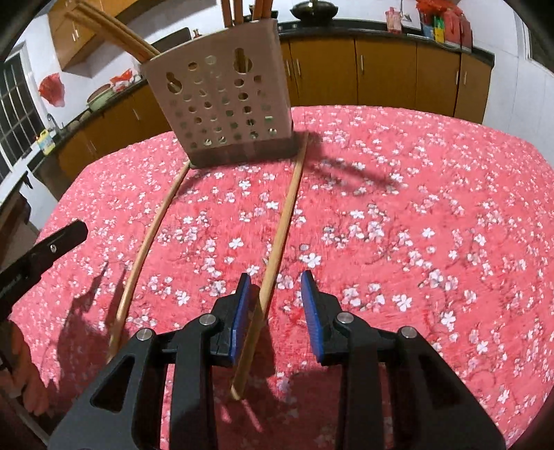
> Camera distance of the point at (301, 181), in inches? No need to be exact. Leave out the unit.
8
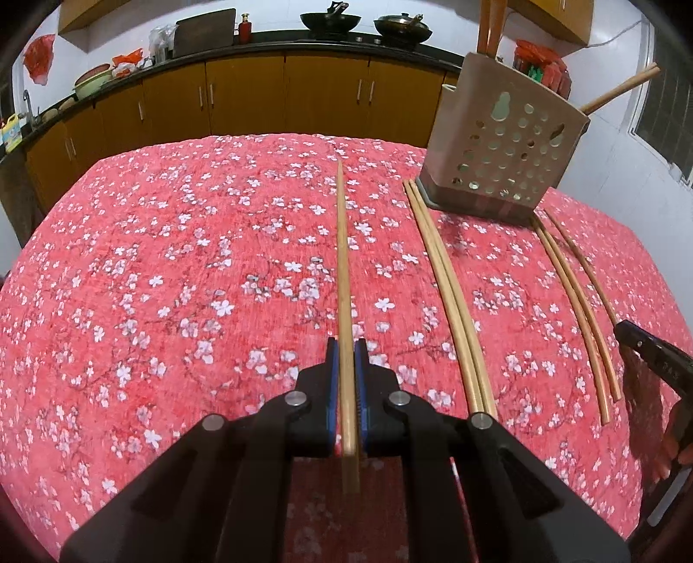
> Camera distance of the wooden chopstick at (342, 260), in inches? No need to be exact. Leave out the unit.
7
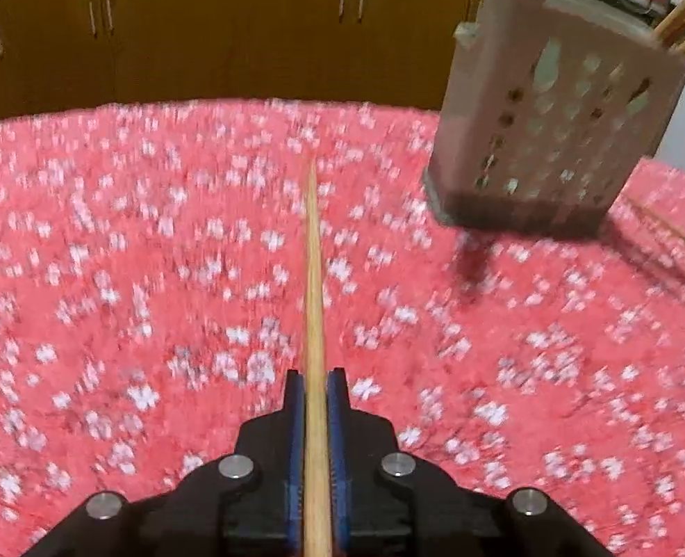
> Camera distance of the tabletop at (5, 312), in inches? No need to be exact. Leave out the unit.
7
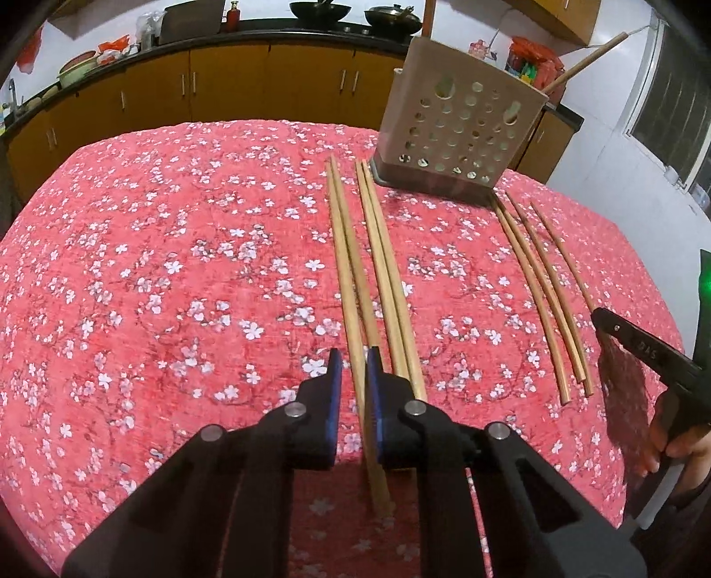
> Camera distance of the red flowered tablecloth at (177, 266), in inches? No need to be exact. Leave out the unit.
6
